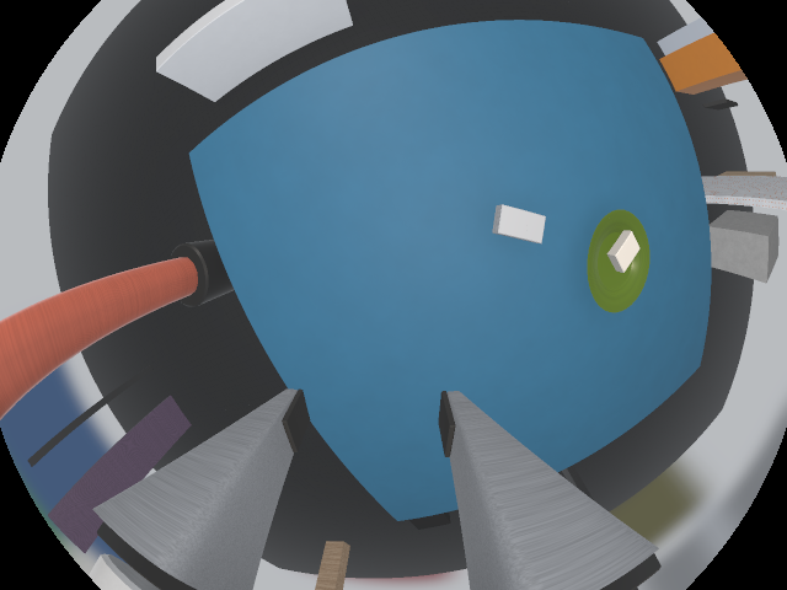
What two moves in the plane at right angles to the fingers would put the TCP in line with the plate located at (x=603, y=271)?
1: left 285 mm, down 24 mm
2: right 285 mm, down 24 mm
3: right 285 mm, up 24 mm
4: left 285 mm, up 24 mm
3
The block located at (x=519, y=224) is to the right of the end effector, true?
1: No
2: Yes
2
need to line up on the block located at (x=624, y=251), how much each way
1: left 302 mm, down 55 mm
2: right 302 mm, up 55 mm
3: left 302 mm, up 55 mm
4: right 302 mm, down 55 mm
2
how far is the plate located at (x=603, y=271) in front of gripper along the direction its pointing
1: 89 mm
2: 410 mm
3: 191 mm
3
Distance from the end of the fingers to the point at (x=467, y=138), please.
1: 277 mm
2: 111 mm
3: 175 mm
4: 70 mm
1
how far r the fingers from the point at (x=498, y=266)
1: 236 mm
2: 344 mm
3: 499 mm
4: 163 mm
1
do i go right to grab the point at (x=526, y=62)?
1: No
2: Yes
2
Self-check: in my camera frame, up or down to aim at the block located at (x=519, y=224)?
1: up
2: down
1
